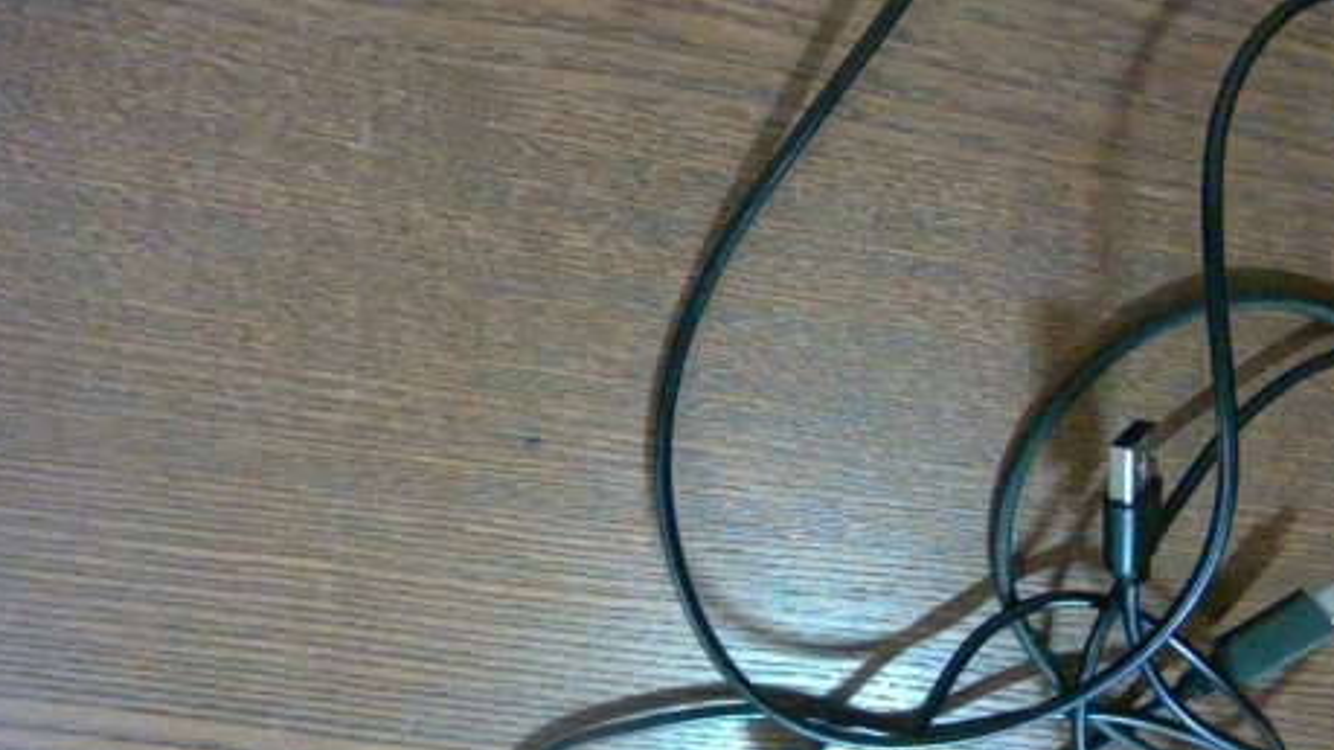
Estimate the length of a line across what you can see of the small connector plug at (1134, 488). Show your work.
Real size: about 3.4 cm
Edges: (1122, 582), (1143, 424)
Apparent size = sqrt((1143 - 1122)^2 + (582 - 424)^2) = 159 px
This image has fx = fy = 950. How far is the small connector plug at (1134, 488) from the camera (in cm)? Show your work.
Depth = focal length * real size / apparent size = 950 * 3.4 / 159 = 20.3 cm
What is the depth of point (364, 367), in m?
0.180
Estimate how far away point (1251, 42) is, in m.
0.181
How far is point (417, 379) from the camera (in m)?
0.182
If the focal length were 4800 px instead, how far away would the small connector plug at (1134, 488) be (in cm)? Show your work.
Depth = focal length * real size / apparent size = 4800 * 3.4 / 159 = 102.6 cm
